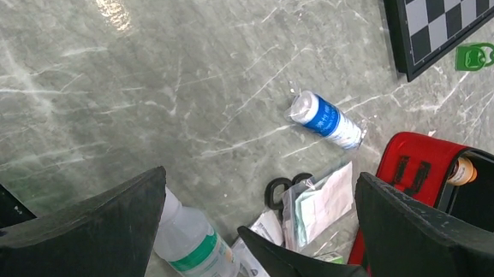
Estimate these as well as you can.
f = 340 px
range to the blue-and-white tube: 316 millimetres
the blue-and-white tube width (real): 31 millimetres
